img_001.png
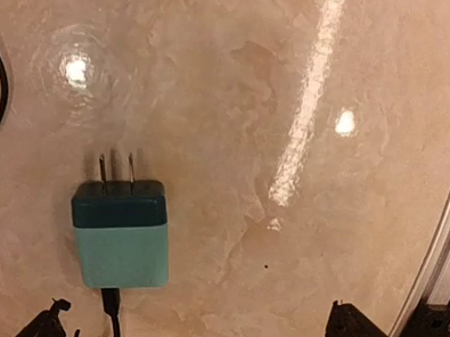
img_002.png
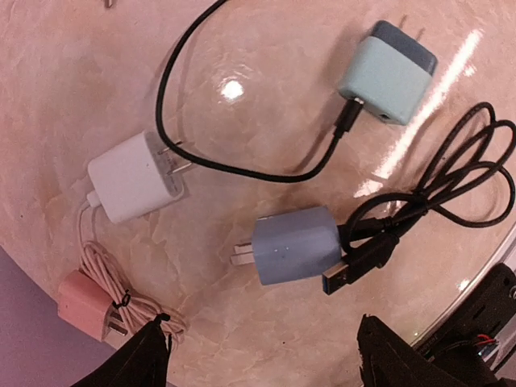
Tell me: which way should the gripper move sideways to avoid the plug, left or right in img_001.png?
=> right
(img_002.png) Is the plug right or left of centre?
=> right
